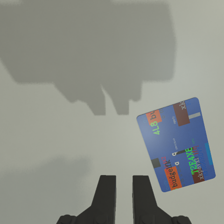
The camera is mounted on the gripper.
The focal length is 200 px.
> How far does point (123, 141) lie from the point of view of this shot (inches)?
7.2 in
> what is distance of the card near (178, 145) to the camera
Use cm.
18.1 cm
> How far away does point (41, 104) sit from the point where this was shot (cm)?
17.2 cm
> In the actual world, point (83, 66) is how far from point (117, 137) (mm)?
68 mm
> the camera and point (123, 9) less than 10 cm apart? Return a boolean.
false
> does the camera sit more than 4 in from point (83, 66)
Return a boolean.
true
